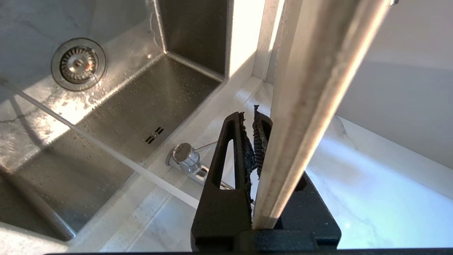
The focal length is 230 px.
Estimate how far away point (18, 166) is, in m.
0.451
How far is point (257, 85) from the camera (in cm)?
79.2
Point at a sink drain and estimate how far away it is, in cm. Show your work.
Pixel: (79, 61)
Endpoints: (63, 86), (94, 41)
Apparent span = √((94 − 63)² + (86 − 41)²) = 55 px
Actual span ≈ 11.3 cm
Distance = focal length × actual span / apparent span = 230 × 11.3 / 55 = 47.3 cm
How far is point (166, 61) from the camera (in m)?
0.662
